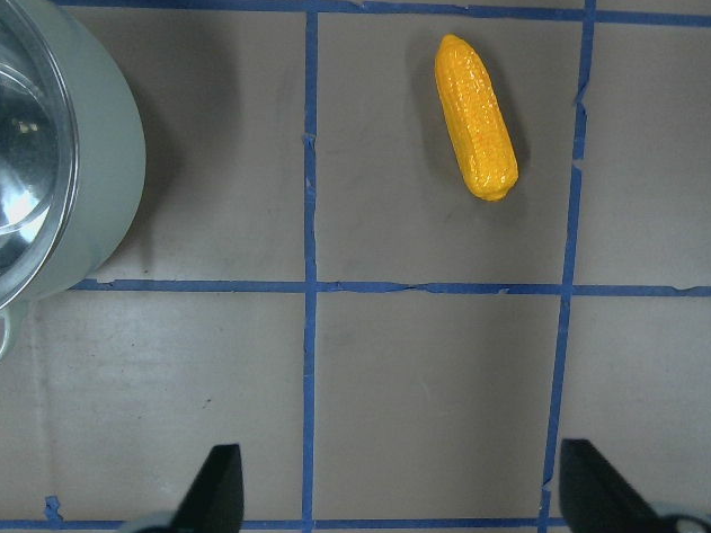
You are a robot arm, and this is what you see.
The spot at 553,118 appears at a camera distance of 453 millimeters.
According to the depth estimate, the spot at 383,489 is 511 millimeters from the camera.
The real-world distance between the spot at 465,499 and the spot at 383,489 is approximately 83 millimeters.
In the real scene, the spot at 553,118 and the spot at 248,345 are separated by 340 millimeters, point to point.
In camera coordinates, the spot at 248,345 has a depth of 482 millimeters.
